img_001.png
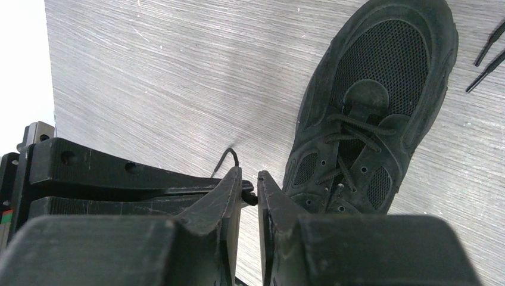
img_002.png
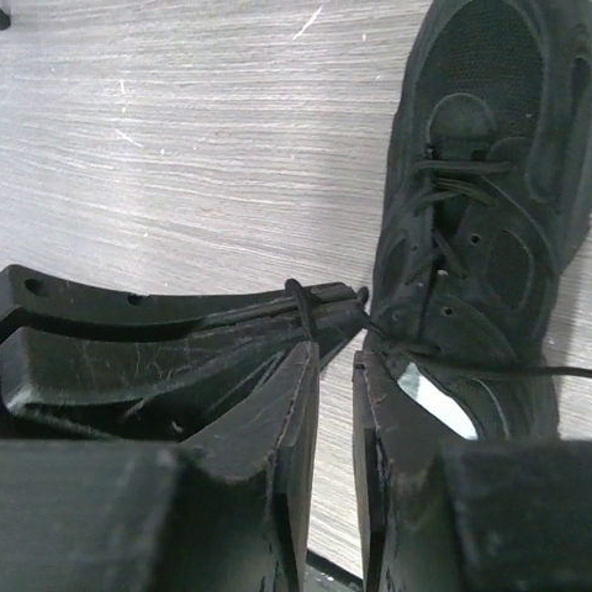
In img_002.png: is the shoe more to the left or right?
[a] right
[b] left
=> a
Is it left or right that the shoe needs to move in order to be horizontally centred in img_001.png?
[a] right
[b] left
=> b
